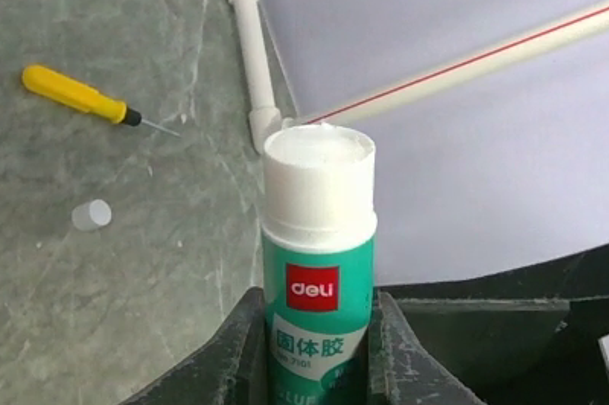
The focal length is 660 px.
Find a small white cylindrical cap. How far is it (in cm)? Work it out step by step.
Position in the image: (317, 156)
Edges: (317, 125), (320, 236)
Size in pixels = sqrt((320 - 317)**2 + (236 - 125)**2) = 111 px
Actual size ~ 1.8 cm
Depth = focal length * actual size / size in pixels = 660 * 1.8 / 111 = 10.7 cm
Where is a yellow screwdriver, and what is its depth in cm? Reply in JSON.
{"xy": [44, 82], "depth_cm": 47.3}
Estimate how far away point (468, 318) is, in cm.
17.4
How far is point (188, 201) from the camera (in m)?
0.593
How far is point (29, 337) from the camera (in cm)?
43.6
